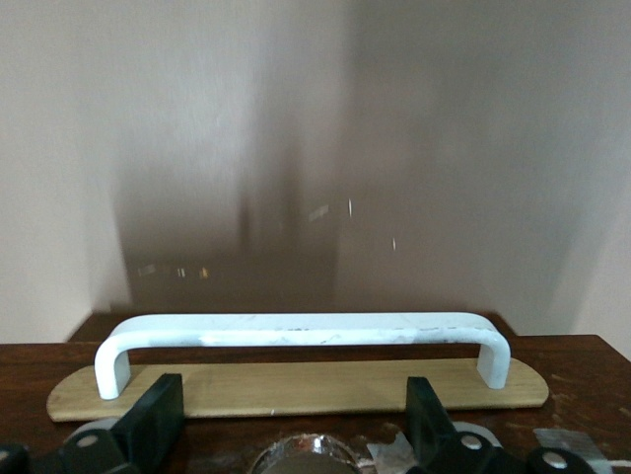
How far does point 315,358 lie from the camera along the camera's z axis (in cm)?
21.1

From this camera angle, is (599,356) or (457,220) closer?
(599,356)

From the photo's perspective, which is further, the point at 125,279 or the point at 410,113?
the point at 125,279

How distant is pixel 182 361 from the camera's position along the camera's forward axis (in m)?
0.205

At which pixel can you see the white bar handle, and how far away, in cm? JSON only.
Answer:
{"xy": [300, 331], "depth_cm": 16.5}

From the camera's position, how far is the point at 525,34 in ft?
0.817

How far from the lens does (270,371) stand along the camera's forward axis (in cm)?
19.7

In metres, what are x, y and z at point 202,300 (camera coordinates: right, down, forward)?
(-0.095, 0.048, 0.312)

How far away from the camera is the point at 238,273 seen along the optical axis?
0.999ft

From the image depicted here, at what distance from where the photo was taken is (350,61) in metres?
0.250

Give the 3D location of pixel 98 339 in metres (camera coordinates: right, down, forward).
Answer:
(-0.180, 0.080, 0.309)

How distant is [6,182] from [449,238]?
12.89 inches

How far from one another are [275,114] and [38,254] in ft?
0.685

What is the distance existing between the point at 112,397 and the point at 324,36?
236mm

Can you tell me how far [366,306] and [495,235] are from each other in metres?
0.119

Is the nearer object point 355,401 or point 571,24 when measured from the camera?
point 355,401

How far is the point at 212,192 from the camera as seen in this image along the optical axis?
0.278 m

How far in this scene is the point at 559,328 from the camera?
0.346 meters
